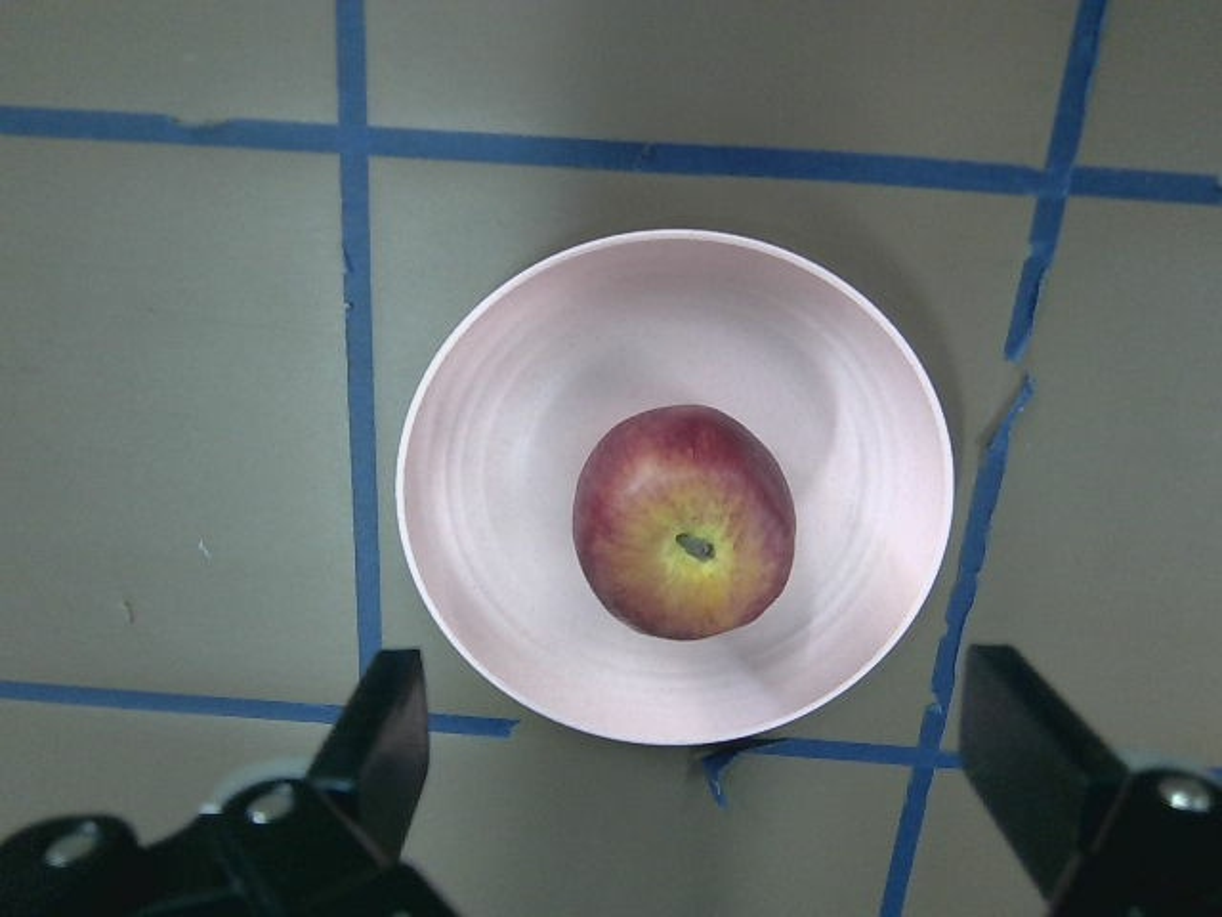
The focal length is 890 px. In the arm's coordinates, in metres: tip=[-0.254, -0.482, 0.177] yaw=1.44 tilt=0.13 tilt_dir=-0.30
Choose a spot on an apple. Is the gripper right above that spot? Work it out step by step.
Apple: pixel (684, 524)
Going straight down, the gripper lands at: (680, 450)
Gap right in the image: about 0.001 m
Gap up in the image: about -0.019 m
Image right, in the arm's axes = (cos(yaw), sin(yaw)) = (cos(1.44), sin(1.44)) = (0.130, 0.991)
Image up, in the arm's axes = (-sin(yaw), cos(yaw)) = (-0.991, 0.130)
Move = gap right * image right + gap up * image up = 0.001 * (0.130, 0.991) + (-0.019) * (-0.991, 0.130) = (0.019, -0.001) m
Goal = tip + move = (-0.254, -0.482) + (0.019, -0.001) = (-0.235, -0.483) m
Distance to move = sqrt(0.019^2 + (-0.001)^2) = 0.019 m
Lined up (within 0.02 m)? 0.019 < 0.02, so yes
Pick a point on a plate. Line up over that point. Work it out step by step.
Plate: pixel (634, 323)
Going straight down, the gripper lands at: (680, 450)
Gap right in the image: about -0.015 m
Gap up in the image: about 0.029 m
Image right, in the arm's axes = (cos(yaw), sin(yaw)) = (cos(1.44), sin(1.44)) = (0.130, 0.991)
Image up, in the arm's axes = (-sin(yaw), cos(yaw)) = (-0.991, 0.130)
Move = gap right * image right + gap up * image up = -0.015 * (0.130, 0.991) + 0.029 * (-0.991, 0.130) = (-0.031, -0.011) m
Goal = tip + move = (-0.254, -0.482) + (-0.031, -0.011) = (-0.285, -0.493) m
Distance to move = sqrt((-0.031)^2 + (-0.011)^2) = 0.033 m
Already lined up (within 0.02 m)? 0.033 >= 0.02, so no
